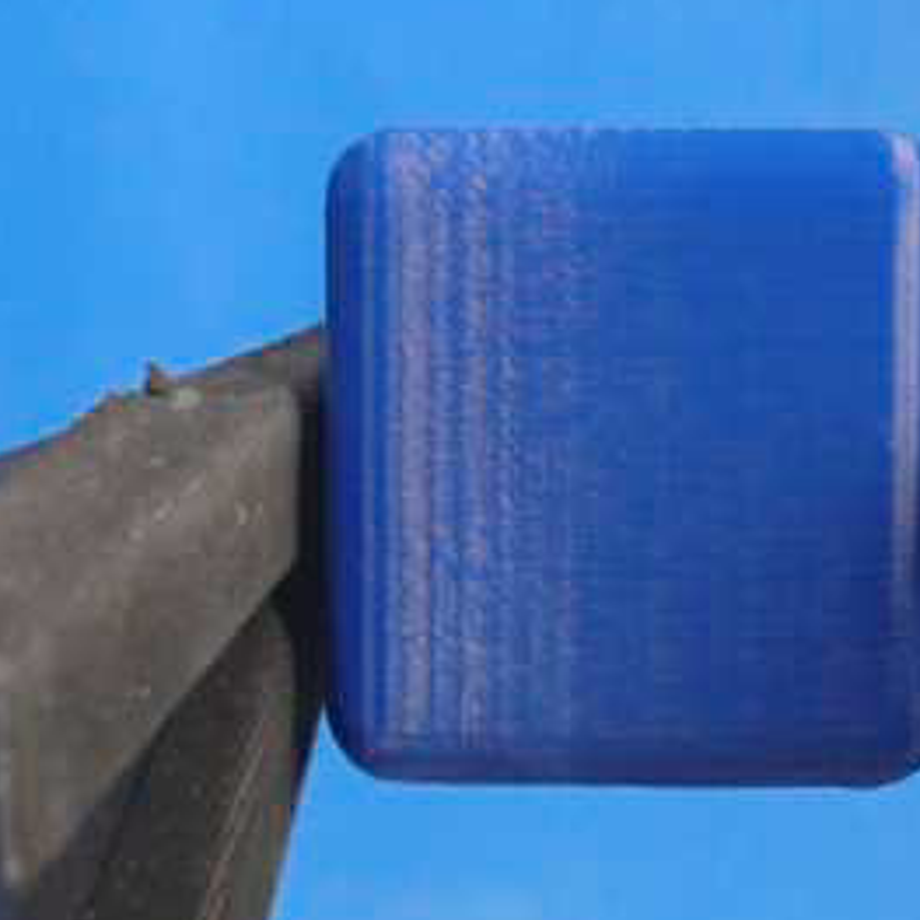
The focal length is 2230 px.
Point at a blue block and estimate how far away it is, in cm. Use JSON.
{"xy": [641, 386], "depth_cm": 13.4}
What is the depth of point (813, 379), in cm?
13.4
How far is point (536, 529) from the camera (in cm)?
13.4
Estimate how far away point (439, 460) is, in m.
0.13
